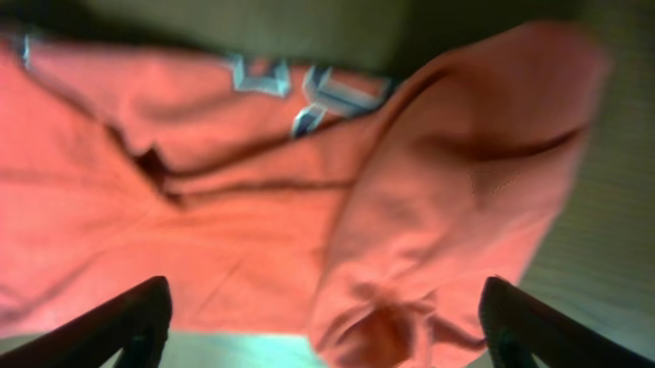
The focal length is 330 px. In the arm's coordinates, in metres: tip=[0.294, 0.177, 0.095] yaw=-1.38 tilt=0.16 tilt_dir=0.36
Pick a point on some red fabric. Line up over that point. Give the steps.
Red fabric: at (331, 235)
Where the gripper would land: (329, 205)
Offset right in the picture ≈ 0.001 m
Offset up in the picture ≈ -0.018 m
Picture right, in the arm's axes = (cos(yaw), sin(yaw)) = (cos(-1.38), sin(-1.38)) = (0.190, -0.982)
Picture up, in the arm's axes = (-sin(yaw), cos(yaw)) = (0.982, 0.190)
Move = offset right × picture right + offset up × picture up = 0.001 × (0.190, -0.982) + (-0.018) × (0.982, 0.190) = (-0.017, -0.004) m
New position = tip + move = (0.294, 0.177) + (-0.017, -0.004) = (0.277, 0.173) m
Distance to move = √((-0.017)² + (-0.004)²) = 0.017 m
Already lined up (within 0.02 m)? 0.017 < 0.02, so yes
